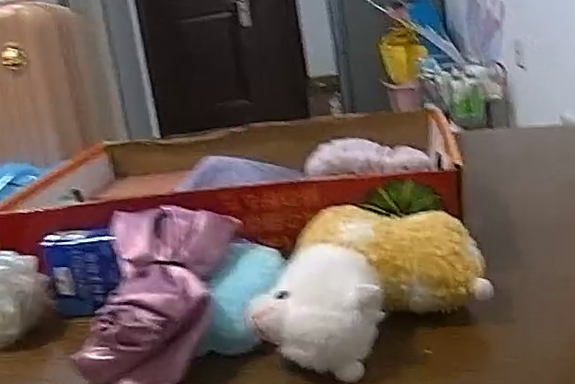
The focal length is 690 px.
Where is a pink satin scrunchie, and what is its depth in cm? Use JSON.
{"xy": [152, 313], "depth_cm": 33.7}
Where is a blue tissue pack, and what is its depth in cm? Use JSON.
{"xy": [81, 267], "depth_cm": 43.9}
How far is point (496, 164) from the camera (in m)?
0.643
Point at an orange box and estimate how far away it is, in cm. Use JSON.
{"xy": [256, 203], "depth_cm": 41.8}
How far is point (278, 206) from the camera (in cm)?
41.6
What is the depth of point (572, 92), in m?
1.472
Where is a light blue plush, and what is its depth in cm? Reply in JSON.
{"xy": [242, 295], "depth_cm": 36.9}
